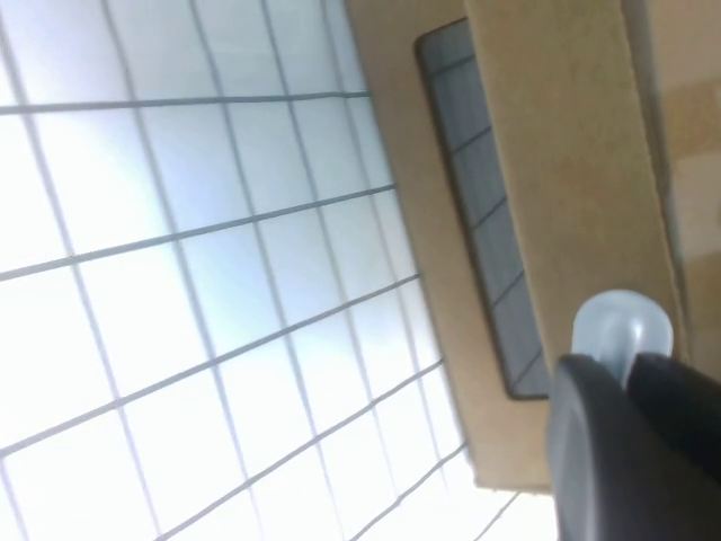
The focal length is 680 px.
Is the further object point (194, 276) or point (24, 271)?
point (194, 276)

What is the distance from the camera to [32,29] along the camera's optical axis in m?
0.22

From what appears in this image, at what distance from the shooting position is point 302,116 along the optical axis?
31.3 cm

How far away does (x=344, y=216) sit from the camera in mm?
324

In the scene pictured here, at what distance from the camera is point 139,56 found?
24.8 centimetres

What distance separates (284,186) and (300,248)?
0.03 m

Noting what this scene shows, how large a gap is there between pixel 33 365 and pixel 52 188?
0.06 metres

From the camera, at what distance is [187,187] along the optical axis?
25.7 cm

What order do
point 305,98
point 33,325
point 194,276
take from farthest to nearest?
point 305,98 → point 194,276 → point 33,325

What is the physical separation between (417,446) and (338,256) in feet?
0.35

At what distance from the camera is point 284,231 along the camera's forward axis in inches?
11.51

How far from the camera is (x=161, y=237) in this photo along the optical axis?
0.25 meters

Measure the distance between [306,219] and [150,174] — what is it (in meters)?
0.08

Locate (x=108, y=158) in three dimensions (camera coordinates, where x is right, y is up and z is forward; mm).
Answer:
(-83, 41, 234)

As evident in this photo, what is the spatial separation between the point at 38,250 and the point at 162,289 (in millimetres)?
45

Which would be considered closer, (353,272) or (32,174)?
(32,174)

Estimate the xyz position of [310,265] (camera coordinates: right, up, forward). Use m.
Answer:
(-0.018, 0.006, 0.302)

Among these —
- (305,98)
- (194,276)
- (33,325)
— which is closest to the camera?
(33,325)

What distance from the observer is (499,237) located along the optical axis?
1.134 feet

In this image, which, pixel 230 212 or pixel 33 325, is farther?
pixel 230 212

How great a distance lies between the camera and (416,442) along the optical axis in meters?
0.34

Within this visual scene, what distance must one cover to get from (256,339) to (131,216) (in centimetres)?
7.0

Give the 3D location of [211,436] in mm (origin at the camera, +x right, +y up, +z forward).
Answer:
(-51, -58, 250)
